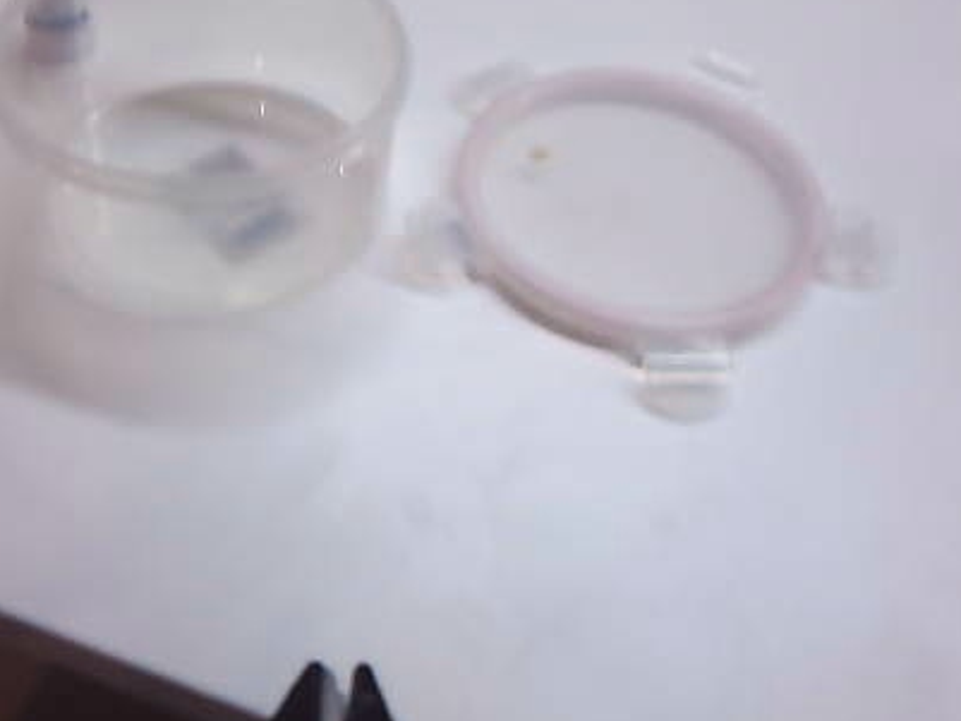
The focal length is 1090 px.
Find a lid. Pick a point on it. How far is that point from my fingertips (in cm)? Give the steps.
Where the fingertips would meet: at (331, 674), depth ~ 9.6 cm
Lid: at (636, 207), depth ~ 46.4 cm
Forward = object depth - fingertip depth = 46.4 - 9.6 = 36.8 cm
Right of the fingertips ~ 9.5 cm
Down from the fingertips ~ -5.6 cm
Distance = sqrt(forward**2 + right**2 + down**2) = sqrt(36.8**2 + 9.5**2 + (-5.6)**2) = 38.4 cm
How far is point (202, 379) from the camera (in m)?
0.392
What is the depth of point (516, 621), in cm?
33.9
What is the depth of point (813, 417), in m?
0.399
